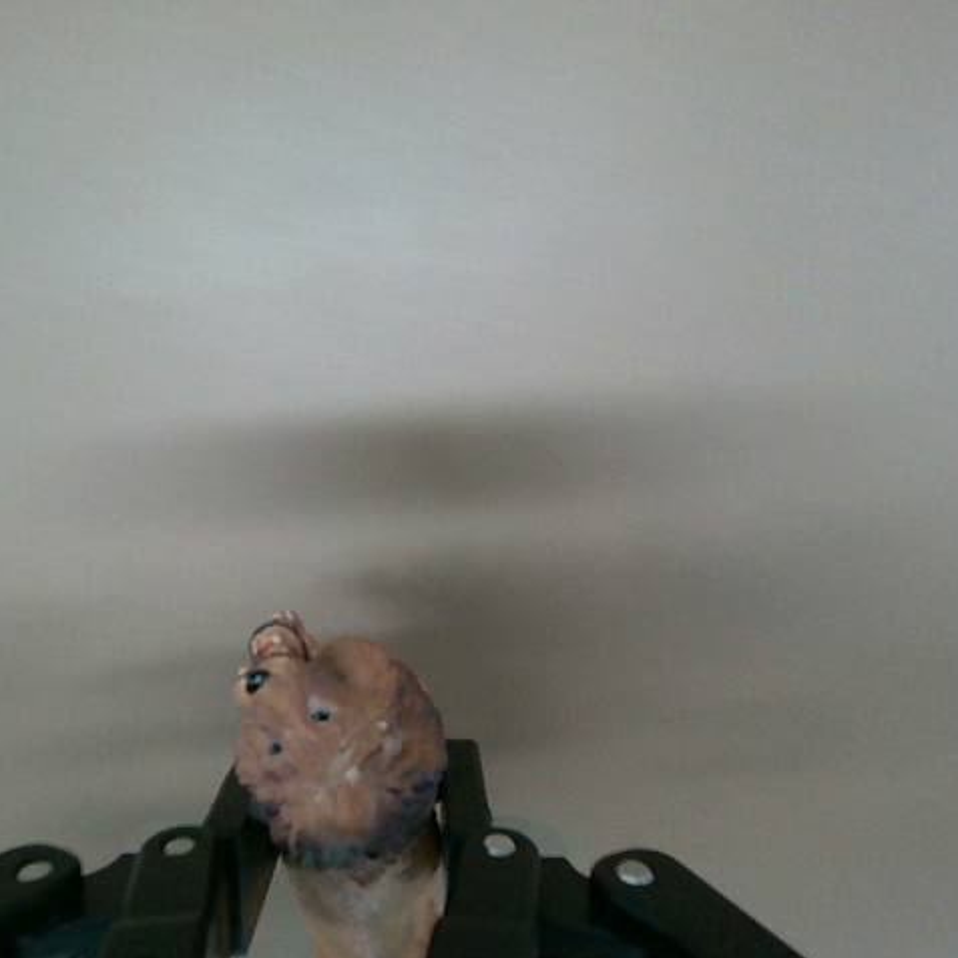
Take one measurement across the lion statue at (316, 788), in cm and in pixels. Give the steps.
Actual size ≈ 3.2 cm
Edge pixels: (244, 788), (438, 788)
Size in the image = 438 - 244 = 194 px
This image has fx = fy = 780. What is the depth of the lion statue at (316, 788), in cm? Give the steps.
Distance = focal length · actual size / size in the image = 780 · 3.2 / 194 = 12.9 cm
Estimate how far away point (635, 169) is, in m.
0.230
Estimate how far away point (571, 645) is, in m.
0.258
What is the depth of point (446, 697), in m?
0.261
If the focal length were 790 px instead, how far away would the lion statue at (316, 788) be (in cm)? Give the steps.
Distance = focal length · actual size / size in the image = 790 · 3.2 / 194 = 13.0 cm
